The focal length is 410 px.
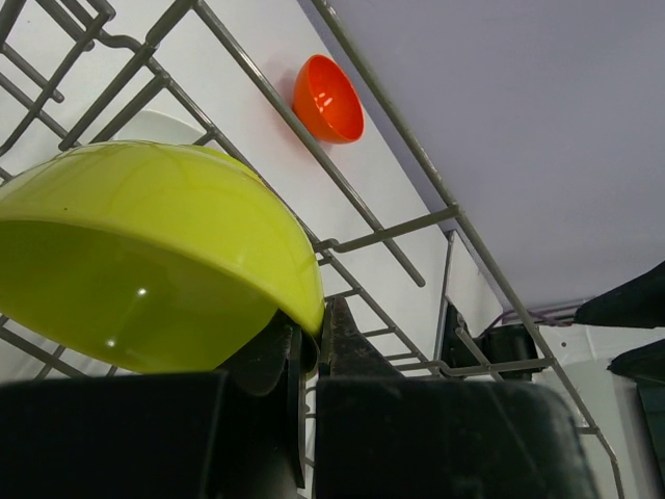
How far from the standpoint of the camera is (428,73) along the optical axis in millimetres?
674

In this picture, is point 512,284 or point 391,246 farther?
point 512,284

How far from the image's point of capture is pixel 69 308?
156 millimetres

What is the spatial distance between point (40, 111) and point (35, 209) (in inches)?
6.16

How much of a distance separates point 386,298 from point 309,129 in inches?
10.07

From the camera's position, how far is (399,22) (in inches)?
25.04

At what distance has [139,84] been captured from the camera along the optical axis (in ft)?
1.119

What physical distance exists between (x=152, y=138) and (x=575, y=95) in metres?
0.631

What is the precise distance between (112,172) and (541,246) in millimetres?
897

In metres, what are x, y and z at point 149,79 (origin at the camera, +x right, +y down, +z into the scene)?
(-0.162, -0.153, 0.350)

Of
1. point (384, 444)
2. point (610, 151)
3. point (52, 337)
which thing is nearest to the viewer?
point (384, 444)

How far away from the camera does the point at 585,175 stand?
2.347ft

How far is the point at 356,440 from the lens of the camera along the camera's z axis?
0.105 ft

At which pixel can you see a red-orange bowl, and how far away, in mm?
[327, 99], 534 mm

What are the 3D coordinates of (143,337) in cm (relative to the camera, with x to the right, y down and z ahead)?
(-8.1, 3.5, 17.1)

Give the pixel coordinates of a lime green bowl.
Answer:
[156, 250]

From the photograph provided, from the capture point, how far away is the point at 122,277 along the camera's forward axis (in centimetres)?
16.8

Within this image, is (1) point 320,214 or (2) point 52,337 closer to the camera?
(2) point 52,337

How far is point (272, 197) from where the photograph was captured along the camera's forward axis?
0.409ft
